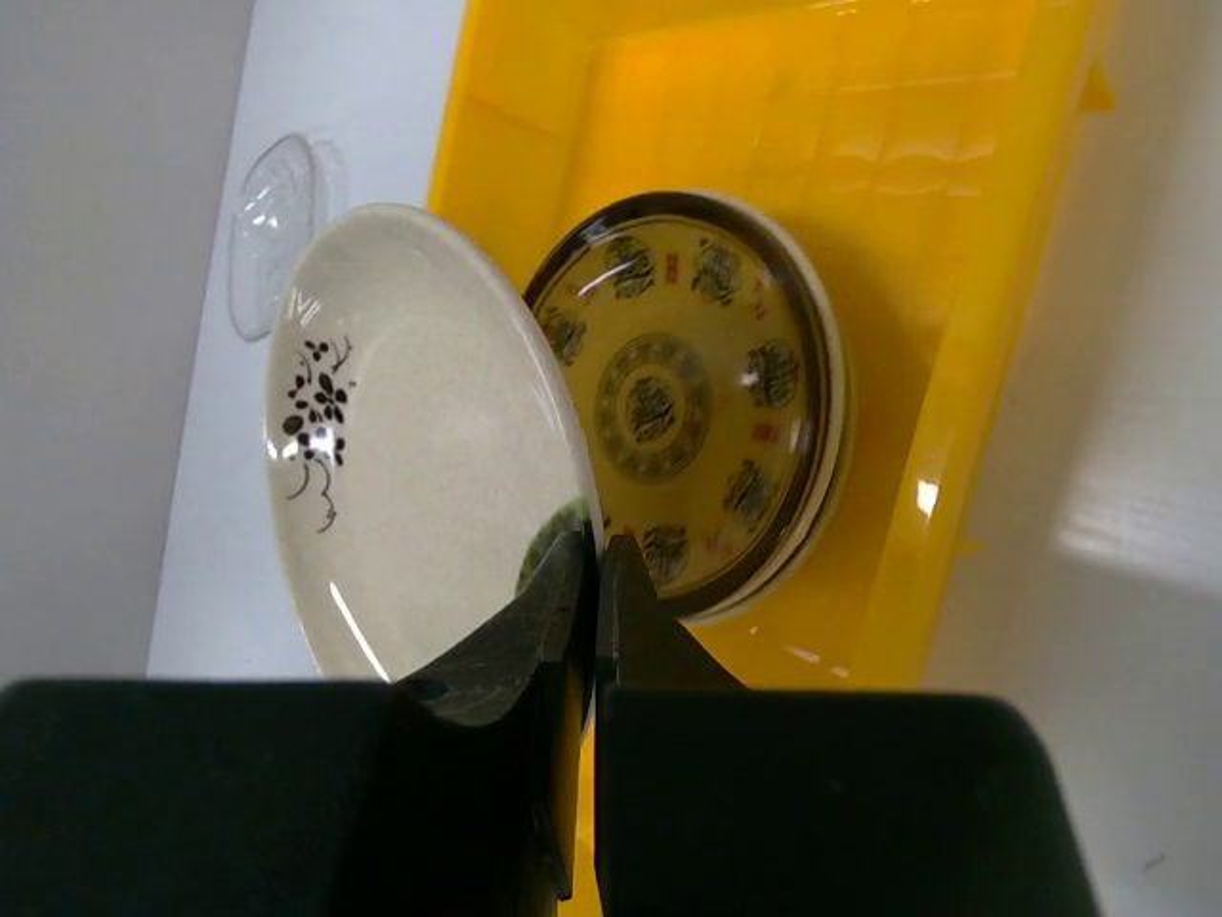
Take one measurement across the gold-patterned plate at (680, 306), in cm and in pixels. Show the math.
Physical size ≈ 13.4 cm
Edge pixels: (639, 195), (768, 566)
Size in pixels = √((768 - 639)² + (566 - 195)²) = 393 px
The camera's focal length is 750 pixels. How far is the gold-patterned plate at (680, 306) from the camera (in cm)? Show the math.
Depth = focal length · physical size / size in pixels = 750 · 13.4 / 393 = 25.6 cm
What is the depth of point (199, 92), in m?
0.635
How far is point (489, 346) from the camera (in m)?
0.166
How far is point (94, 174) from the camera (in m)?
0.598
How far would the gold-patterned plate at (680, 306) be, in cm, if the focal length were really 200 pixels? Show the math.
Depth = focal length · physical size / size in pixels = 200 · 13.4 / 393 = 6.8 cm
